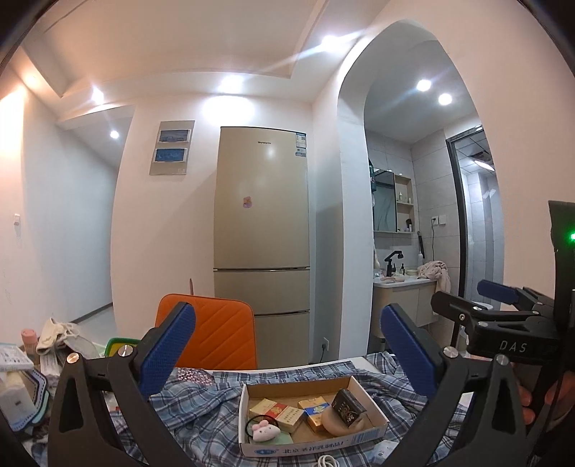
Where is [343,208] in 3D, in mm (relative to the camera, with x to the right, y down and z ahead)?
(367, -200, 1372)

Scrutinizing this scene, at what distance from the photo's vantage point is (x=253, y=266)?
1131 millimetres

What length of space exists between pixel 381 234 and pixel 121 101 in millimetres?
2876

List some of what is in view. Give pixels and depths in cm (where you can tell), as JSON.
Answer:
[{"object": "dark box", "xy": [347, 405], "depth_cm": 27.6}, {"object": "pink plush toy", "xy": [263, 432]}, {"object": "cigarette packs", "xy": [279, 415], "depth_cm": 30.1}, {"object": "blue plaid cloth", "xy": [201, 405], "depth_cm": 31.4}, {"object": "cardboard tray", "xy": [377, 413], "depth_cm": 27.6}]

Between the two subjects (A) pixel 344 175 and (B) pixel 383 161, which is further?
(B) pixel 383 161

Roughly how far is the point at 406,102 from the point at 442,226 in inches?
47.84

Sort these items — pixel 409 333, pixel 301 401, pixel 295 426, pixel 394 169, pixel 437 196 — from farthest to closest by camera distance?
pixel 394 169 > pixel 437 196 > pixel 301 401 > pixel 295 426 > pixel 409 333

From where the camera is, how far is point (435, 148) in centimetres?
178.5

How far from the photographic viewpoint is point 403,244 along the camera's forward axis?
1995mm

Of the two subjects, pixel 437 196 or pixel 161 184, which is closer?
pixel 161 184

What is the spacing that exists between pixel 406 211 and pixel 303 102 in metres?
1.487

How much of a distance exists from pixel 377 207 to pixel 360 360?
1635 mm

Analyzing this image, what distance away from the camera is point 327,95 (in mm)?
1515

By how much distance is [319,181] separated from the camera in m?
1.727

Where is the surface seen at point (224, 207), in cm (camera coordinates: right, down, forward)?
(-32.3, -16.8, 111.0)

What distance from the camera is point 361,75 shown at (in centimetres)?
119.7

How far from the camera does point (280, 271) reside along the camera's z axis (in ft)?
3.823

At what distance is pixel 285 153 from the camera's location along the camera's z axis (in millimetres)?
1213
